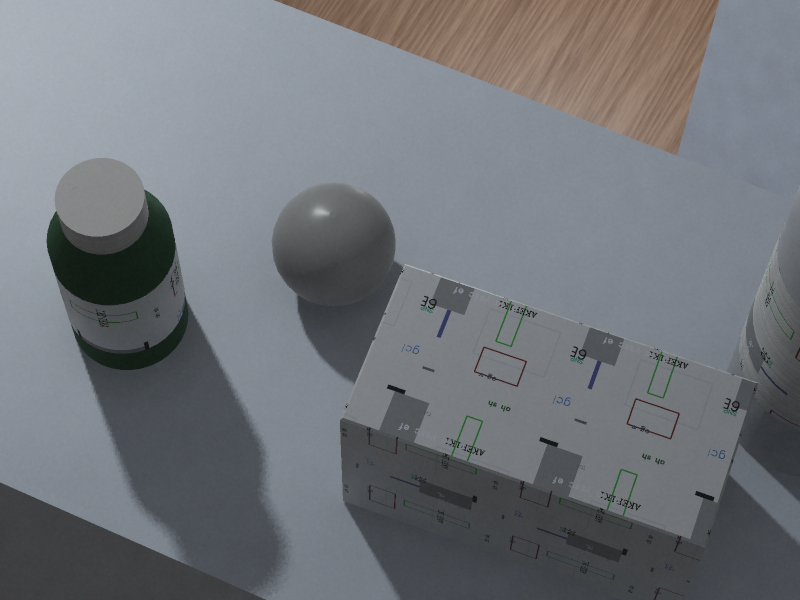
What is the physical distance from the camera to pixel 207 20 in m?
0.816

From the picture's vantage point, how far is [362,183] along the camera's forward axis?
784 mm

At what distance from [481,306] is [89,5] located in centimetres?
24.3

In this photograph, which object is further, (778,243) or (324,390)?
(324,390)

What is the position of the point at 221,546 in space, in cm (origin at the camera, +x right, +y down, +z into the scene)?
(-6.4, 8.8, 71.9)

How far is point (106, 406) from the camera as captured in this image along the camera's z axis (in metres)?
0.742

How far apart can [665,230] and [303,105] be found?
0.151 m

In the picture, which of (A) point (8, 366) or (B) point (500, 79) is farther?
(B) point (500, 79)

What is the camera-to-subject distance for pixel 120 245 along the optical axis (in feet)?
2.218

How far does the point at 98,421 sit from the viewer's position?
73.9cm

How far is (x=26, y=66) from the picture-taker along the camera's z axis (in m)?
0.805

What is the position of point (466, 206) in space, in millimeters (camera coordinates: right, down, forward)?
(26, -36, 780)

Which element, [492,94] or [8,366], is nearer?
[8,366]

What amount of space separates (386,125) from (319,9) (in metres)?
0.726

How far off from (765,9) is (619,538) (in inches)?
14.18

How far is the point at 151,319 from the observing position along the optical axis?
2.354 feet

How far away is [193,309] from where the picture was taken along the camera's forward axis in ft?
2.492
